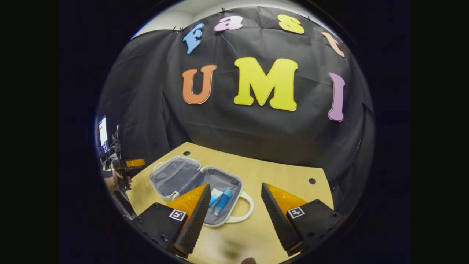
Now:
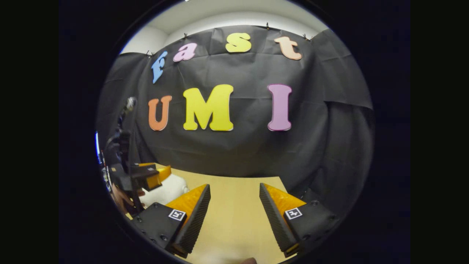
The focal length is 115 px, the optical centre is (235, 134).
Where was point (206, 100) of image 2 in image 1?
[266, 72]
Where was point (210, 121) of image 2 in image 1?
[271, 97]
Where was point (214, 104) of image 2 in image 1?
[277, 78]
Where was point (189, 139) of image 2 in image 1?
[239, 116]
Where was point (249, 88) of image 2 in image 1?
[311, 69]
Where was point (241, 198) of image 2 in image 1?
[292, 190]
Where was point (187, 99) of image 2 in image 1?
[240, 69]
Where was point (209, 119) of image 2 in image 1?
[269, 94]
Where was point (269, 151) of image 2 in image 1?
[323, 140]
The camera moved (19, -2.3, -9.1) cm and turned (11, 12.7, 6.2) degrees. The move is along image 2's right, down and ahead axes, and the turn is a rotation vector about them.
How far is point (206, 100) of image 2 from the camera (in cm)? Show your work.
Match in image 1: (266, 72)
Lens distortion: too large to triangulate
Depth by eye ~ 72.0 cm
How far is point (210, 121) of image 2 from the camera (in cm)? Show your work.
Match in image 1: (271, 97)
Lens distortion: too large to triangulate
Depth by eye ~ 73.7 cm
